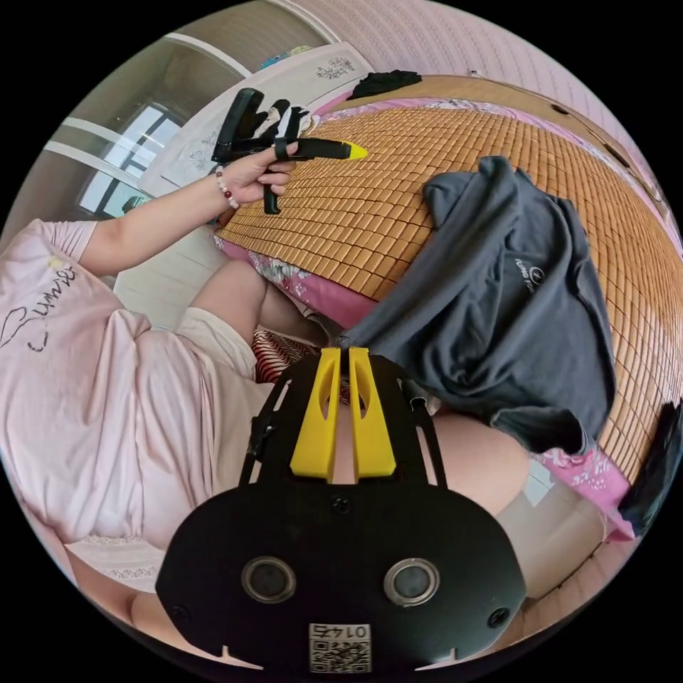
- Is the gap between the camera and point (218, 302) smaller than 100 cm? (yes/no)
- Yes
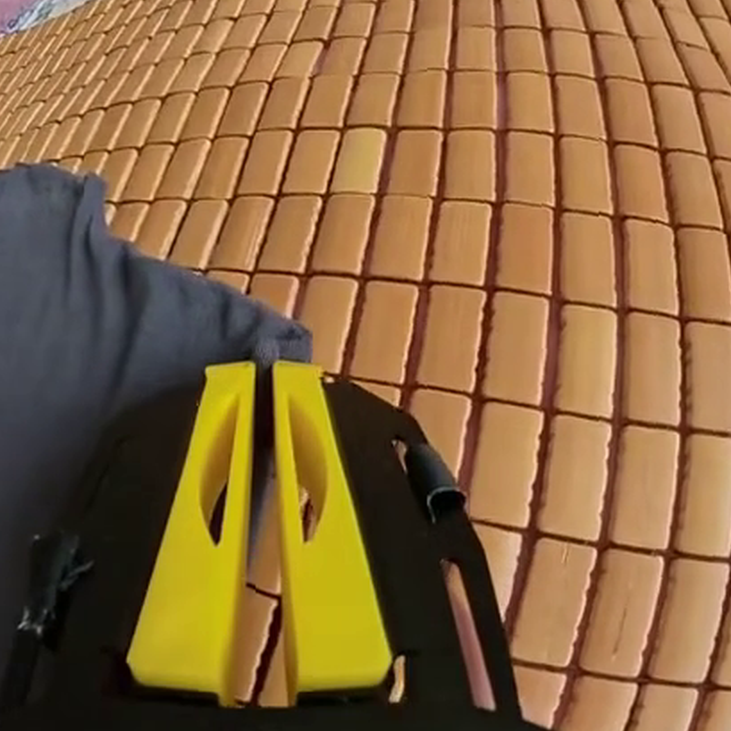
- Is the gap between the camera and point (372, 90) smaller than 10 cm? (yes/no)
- No
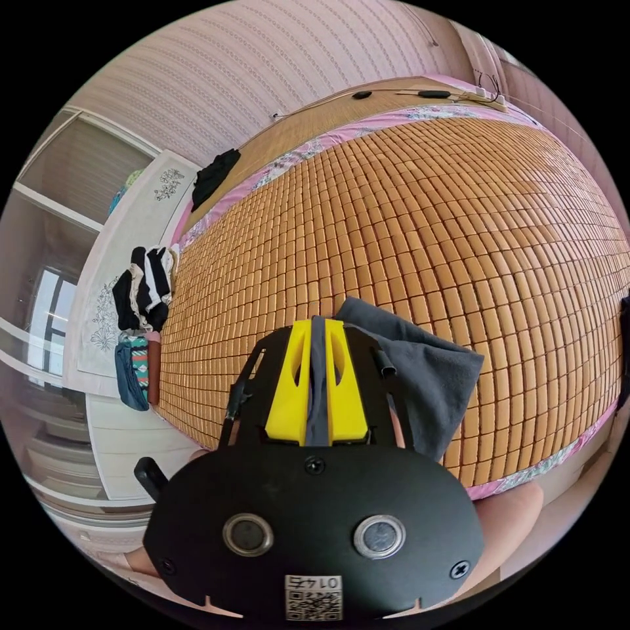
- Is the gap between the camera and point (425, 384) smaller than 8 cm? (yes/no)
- No
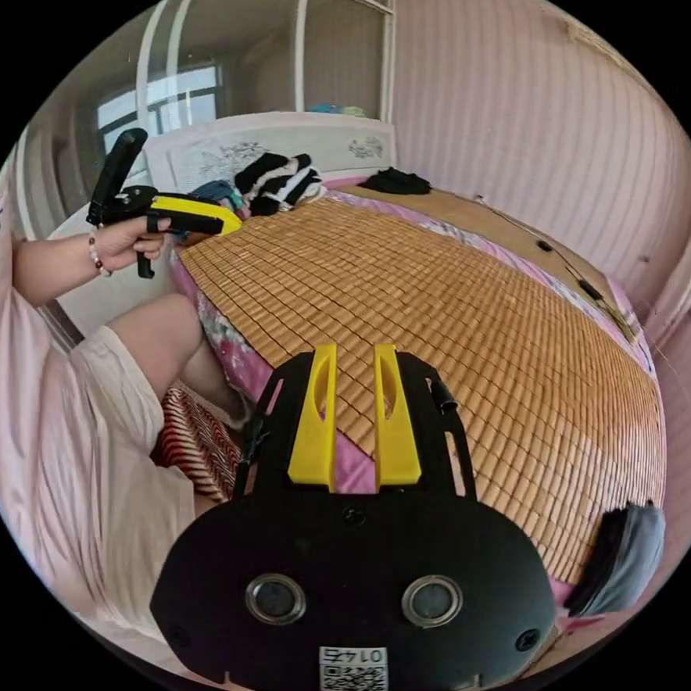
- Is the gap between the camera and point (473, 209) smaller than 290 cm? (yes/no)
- Yes
